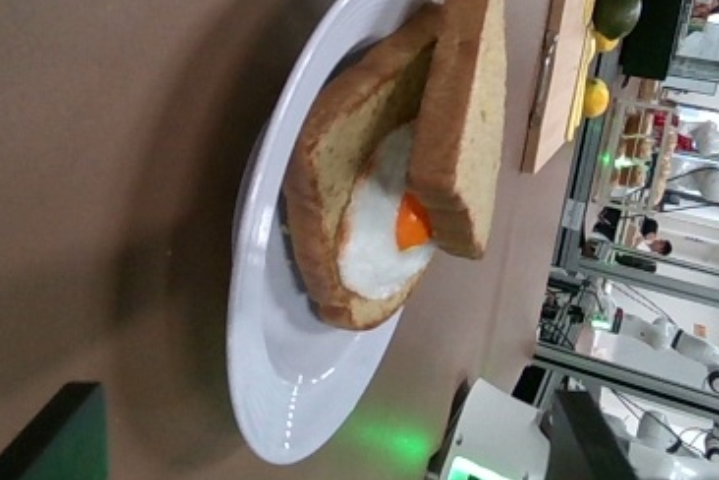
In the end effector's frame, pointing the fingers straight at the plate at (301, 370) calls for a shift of 25 mm left and 56 mm down.
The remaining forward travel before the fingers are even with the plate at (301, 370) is 173 mm.
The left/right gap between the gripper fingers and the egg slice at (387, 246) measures 14 mm right.
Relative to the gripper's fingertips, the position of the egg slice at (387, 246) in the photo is higher.
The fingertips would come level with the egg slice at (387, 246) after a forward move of 183 mm.
